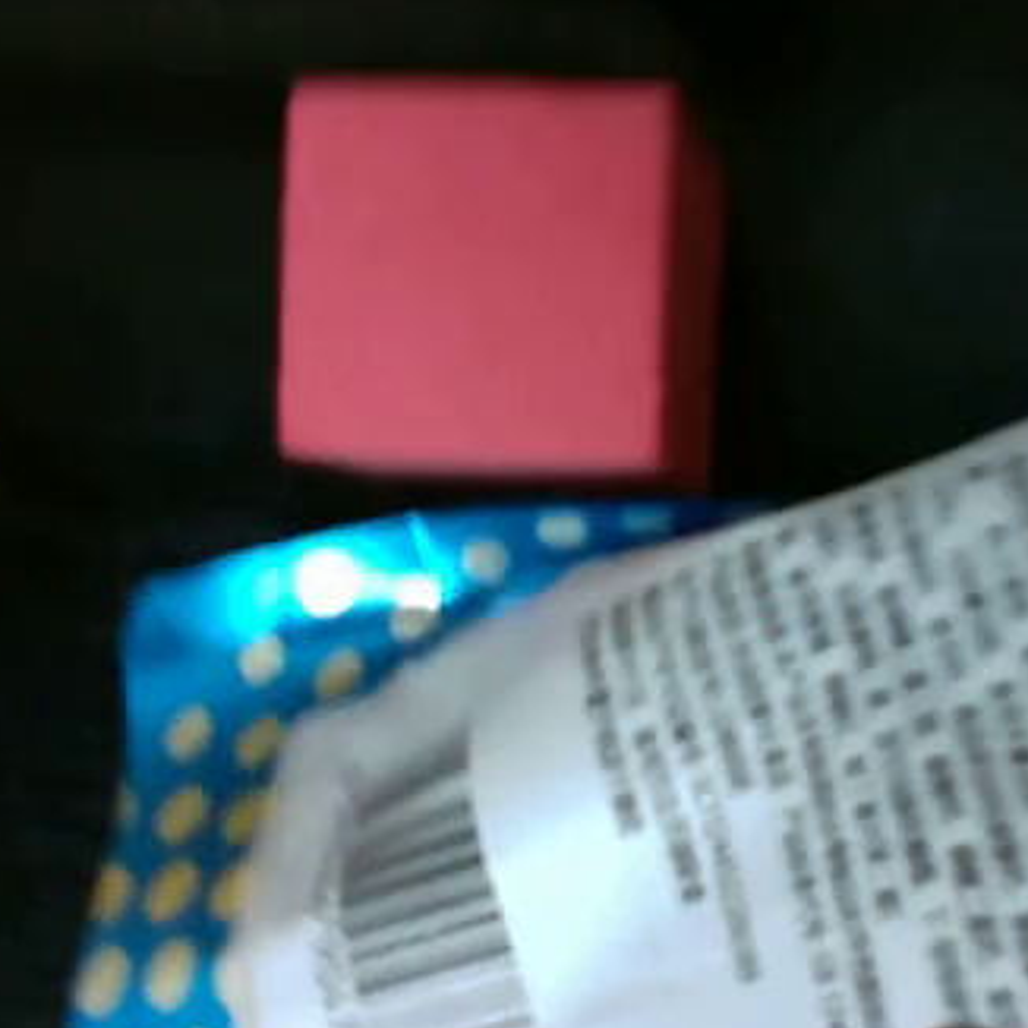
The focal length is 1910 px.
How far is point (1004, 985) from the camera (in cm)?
15.2
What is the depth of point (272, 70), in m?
0.234
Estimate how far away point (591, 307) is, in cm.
19.9
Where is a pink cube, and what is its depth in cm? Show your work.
Location: (499, 304)
Endpoints: (285, 273), (714, 286)
Size in the image = sqrt((714 - 285)**2 + (286 - 273)**2) = 429 px
Real size ~ 4.7 cm
Distance = focal length * real size / size in the image = 1910 * 4.7 / 429 = 20.9 cm
